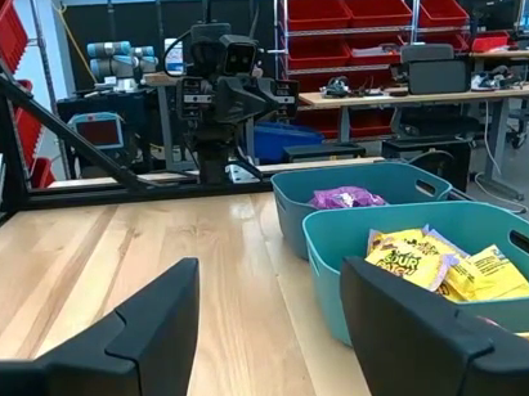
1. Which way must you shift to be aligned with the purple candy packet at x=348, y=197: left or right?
Right
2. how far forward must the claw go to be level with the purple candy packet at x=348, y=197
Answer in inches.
15.6 inches
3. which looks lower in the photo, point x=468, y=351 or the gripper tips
Point x=468, y=351
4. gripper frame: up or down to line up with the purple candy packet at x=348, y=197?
Down
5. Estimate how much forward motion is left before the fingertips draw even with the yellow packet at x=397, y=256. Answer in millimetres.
253 millimetres
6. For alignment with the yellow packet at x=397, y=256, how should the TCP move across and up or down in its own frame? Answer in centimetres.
Right: 14.7 centimetres, down: 13.0 centimetres
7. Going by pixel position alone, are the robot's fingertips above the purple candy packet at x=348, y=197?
No
